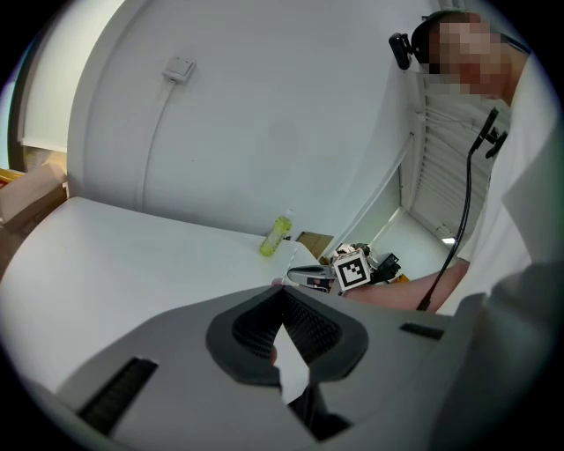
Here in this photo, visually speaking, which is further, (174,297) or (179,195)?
(179,195)

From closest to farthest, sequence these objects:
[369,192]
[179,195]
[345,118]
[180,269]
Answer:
[180,269] < [179,195] < [345,118] < [369,192]

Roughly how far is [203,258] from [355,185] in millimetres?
1245

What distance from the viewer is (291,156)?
0.619 meters

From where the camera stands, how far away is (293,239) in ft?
3.686

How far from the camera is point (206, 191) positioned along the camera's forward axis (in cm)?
52.1

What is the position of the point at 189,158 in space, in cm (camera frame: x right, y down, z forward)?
(-34.3, -24.6, 40.6)

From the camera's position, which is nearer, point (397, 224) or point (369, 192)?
point (369, 192)

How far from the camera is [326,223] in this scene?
124.3 cm

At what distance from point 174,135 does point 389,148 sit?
166.0 cm

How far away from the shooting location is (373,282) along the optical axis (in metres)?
2.215

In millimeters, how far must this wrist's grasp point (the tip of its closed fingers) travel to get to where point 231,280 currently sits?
333

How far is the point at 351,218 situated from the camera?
1.476 meters

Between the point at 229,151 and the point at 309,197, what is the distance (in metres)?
0.584

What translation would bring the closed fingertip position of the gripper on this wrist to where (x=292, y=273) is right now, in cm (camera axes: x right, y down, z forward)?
(1.7, 7.4, 22.2)

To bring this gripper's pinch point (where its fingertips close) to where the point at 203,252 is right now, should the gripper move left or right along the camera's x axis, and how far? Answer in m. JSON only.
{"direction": "left", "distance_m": 0.269}

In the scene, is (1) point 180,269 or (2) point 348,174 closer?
(1) point 180,269

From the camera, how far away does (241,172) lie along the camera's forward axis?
0.549 metres

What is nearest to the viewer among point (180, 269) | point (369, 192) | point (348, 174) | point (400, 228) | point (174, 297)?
point (174, 297)

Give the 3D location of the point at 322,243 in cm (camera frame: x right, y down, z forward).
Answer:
(43.2, 21.0, 141.0)

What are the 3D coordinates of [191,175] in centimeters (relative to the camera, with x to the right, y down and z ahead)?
(-35.7, -19.2, 44.8)

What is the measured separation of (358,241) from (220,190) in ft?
11.116

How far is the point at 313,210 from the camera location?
1.001m

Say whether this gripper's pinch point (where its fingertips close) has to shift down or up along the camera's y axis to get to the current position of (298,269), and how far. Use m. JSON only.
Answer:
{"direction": "down", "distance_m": 0.071}

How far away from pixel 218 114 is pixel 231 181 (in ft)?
0.908

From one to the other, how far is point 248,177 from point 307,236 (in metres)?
0.779

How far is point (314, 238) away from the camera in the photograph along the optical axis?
1.258m
